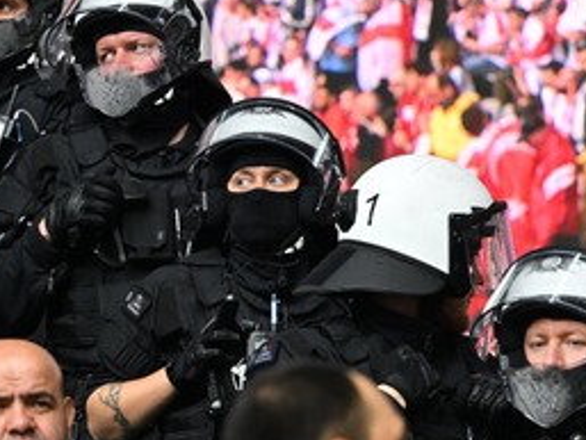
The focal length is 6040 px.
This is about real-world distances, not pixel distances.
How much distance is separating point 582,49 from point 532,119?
34 centimetres

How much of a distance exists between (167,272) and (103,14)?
50.3 inches

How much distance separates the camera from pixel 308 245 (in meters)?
14.6

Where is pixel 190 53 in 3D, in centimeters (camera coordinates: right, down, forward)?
(-27, -43, 1563)

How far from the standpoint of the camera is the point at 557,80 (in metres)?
23.6

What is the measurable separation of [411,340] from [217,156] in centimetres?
72

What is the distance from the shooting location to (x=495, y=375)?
14.0m

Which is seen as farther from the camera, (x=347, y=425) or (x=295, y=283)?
(x=295, y=283)

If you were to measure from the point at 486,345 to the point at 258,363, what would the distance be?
1.83ft

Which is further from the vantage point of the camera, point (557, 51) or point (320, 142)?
point (557, 51)

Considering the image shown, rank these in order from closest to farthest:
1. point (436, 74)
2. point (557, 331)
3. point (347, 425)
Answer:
point (347, 425) → point (557, 331) → point (436, 74)

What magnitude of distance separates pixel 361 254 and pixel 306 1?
952cm

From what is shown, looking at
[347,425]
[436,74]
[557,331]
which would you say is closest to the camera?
[347,425]

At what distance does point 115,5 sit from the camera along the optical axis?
614 inches

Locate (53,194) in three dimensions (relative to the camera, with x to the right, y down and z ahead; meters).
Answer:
(-0.61, -0.06, 15.49)

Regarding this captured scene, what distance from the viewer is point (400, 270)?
1414 centimetres

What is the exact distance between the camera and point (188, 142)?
51.1ft

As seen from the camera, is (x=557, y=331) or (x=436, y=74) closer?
(x=557, y=331)

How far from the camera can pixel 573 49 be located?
2361cm

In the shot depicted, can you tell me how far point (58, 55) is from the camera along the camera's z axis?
52.0 ft

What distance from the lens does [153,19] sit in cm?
1560

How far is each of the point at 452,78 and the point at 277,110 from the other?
356 inches

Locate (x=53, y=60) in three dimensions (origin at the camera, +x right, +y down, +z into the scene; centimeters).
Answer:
(-63, -42, 1591)
